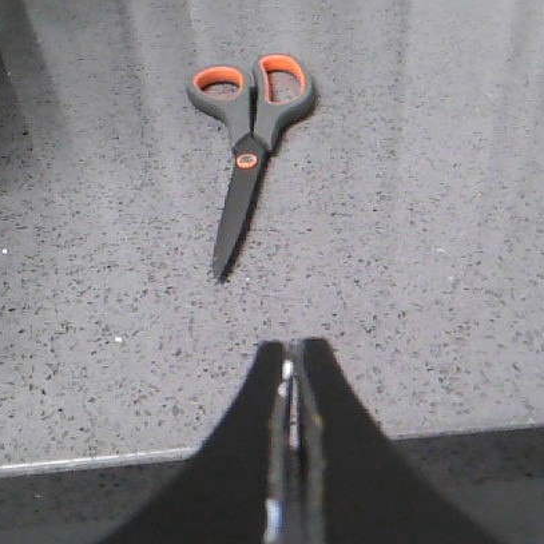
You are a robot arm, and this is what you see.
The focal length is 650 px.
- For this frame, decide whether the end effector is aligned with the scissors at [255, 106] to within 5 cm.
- Yes
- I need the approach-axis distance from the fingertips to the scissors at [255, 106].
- 28.9 cm
